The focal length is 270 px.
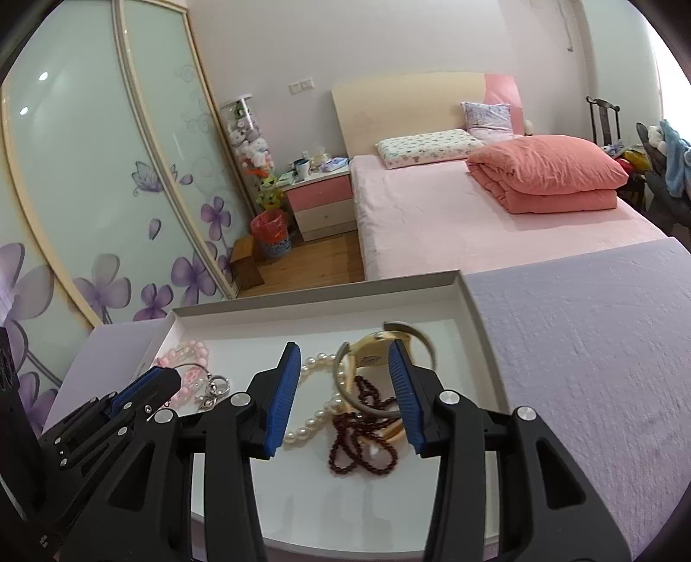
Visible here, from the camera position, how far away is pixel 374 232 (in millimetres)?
952

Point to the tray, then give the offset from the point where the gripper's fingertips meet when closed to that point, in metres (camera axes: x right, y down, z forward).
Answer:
[472,314], offset (0.095, -0.011, 0.056)

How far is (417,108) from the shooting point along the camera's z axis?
154.0 cm

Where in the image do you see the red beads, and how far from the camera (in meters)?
(363, 445), 0.139 meters

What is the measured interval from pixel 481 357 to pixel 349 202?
165.5 centimetres

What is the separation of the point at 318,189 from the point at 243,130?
27.24 inches

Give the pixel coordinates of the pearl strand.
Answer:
(320, 415)

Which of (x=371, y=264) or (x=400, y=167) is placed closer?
(x=371, y=264)

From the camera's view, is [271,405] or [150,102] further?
[150,102]

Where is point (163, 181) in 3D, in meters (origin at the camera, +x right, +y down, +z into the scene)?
(-0.928, -0.506, 1.061)

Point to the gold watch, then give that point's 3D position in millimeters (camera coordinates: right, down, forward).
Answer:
(376,355), at (21, 50, 175)

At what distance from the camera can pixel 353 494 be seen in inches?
4.88

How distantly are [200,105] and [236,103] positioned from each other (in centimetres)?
26.5

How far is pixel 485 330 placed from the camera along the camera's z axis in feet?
0.524

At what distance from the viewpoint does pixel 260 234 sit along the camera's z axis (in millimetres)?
1717

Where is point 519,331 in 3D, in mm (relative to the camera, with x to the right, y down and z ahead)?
(145, 42, 184)

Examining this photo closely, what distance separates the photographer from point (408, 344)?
0.171 meters

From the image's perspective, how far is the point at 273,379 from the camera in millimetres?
88

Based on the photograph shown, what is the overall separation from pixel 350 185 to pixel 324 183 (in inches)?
6.58

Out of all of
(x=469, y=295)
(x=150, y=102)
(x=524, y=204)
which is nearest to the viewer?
(x=469, y=295)

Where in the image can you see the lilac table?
(583, 346)

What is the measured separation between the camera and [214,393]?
7.92 inches
